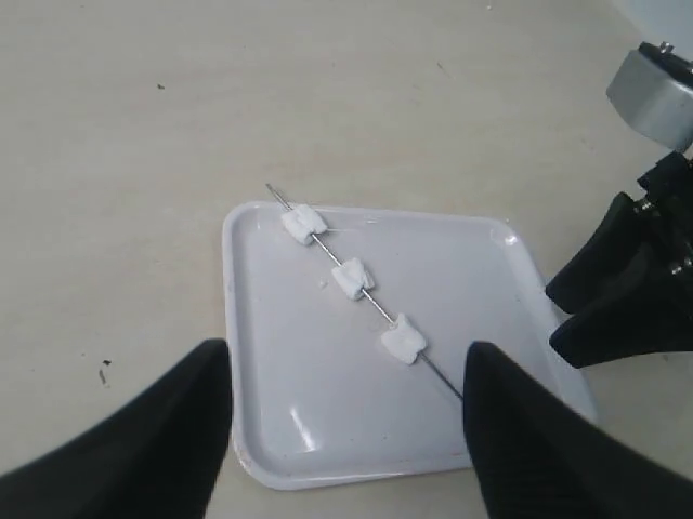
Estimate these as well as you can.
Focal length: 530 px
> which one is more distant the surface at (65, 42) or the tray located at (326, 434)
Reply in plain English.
Farther: the surface at (65, 42)
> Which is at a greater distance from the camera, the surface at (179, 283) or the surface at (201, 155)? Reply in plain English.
The surface at (201, 155) lies farther out.
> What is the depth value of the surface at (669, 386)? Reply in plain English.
About 43.9 cm.
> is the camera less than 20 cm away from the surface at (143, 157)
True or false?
false
